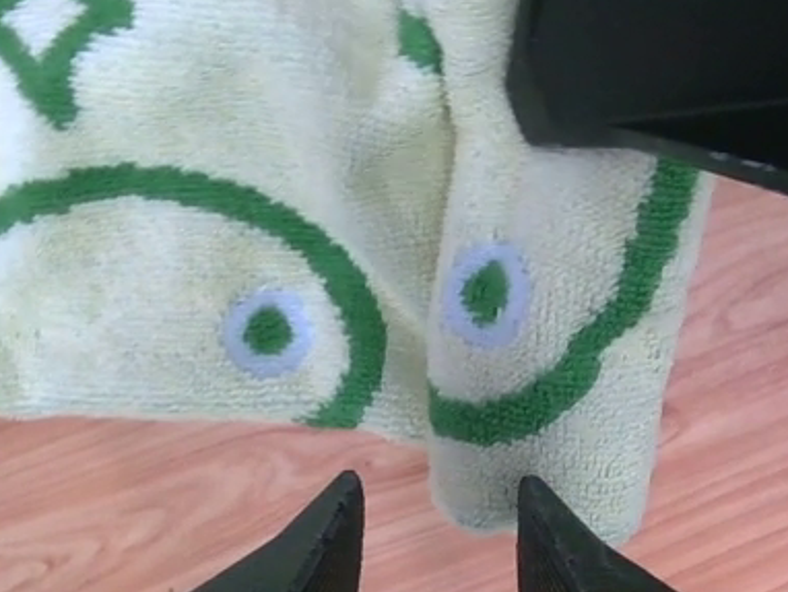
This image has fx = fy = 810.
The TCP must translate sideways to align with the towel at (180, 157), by 5.3 cm to the left.
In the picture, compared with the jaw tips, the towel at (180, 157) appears higher.
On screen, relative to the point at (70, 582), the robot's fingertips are higher.
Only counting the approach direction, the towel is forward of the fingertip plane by 6.1 cm.
